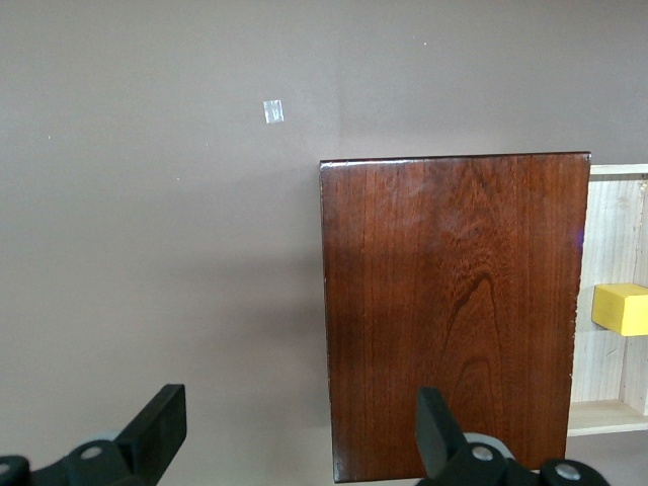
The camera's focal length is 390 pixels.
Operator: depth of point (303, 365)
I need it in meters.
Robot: approx. 0.618 m
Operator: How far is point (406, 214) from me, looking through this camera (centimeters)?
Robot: approx. 36.9 cm
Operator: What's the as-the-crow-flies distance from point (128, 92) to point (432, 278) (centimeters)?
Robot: approx. 47.4 cm
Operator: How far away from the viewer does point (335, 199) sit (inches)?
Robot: approx. 14.3 in
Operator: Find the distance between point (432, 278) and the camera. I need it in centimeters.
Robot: approx. 38.3 cm
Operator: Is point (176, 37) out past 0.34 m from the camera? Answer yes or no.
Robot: yes
